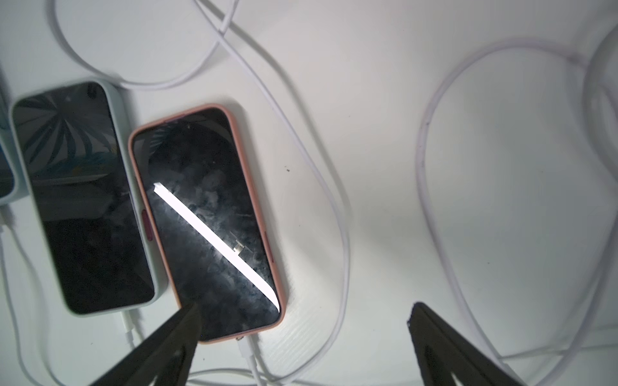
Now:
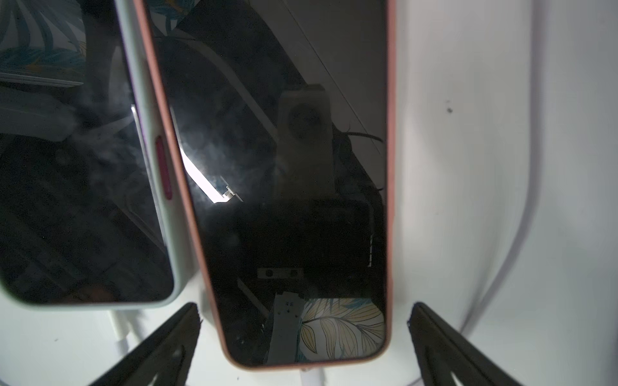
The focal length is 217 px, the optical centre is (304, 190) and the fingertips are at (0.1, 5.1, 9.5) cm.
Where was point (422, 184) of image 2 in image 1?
[285, 211]
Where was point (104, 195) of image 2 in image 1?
[118, 243]
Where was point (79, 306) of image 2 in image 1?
[105, 311]
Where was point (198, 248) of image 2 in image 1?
[166, 268]
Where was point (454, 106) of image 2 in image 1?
[289, 167]
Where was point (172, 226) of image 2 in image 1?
[152, 254]
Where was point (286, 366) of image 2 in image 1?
[226, 337]
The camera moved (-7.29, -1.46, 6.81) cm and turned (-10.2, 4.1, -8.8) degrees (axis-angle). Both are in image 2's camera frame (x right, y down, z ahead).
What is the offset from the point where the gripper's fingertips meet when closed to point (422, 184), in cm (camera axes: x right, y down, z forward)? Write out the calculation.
Match in image 1: (285, 211)
Lens distortion: small
With the camera's turn undone = (285, 211) rotated by (10.2, -4.1, 8.8) degrees = (269, 168)
Parallax in x = 269 - 422 = -153 px
Pixels from centre = 269 - 304 = -35 px
Depth = (focal length · move right - pixels from centre · move ahead) / parallax = (217 · (-7.29) - (-35) · 6.81) / (-153) = (-1581.93 - (-238.35)) / (-153) = -1343.58 / (-153) = 8.8 cm
Right of the camera = (x - centre x) · depth / focal length = (422 - 304) · 8.8 / 217 = 4.8 cm
Down from the camera = (y - centre y) · depth / focal length = (184 - 190) · 8.8 / 217 = -0.2 cm
Offset = (right, down, depth) - fingertips = (4.8, -0.2, 8.8) - (0.1, 5.1, 9.5) = (4.7, -5.3, -0.7) cm
Between the fingers? no
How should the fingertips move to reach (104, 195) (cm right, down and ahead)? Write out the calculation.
Match in image 1: (118, 243)
Lens distortion: small, but non-square pixels can throw off triangulation
Depth by eye ≈ 7.6 cm
Right of the camera = (x - centre x) · depth / focal length = (104 - 304) · 7.6 / 217 = -7.0 cm
Down from the camera = (y - centre y) · depth / focal length = (195 - 190) · 7.6 / 217 = 0.2 cm
Offset = (right, down, depth) - fingertips = (-7.0, 0.2, 7.6) - (0.1, 5.1, 9.5) = (-7.1, -4.9, -1.9) cm
Between the fingers? no
